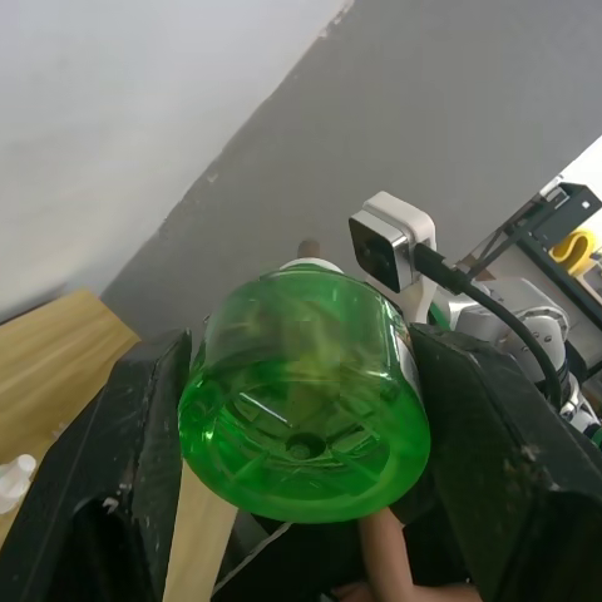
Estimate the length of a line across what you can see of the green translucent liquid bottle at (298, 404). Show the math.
True size ≈ 4.9 cm
Edge pixels: (270, 273), (323, 521)
Size in the image = √((323 − 270)² + (521 − 273)²) = 254 px
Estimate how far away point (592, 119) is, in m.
0.611
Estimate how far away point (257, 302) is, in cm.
9.6
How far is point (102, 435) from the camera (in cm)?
6.5
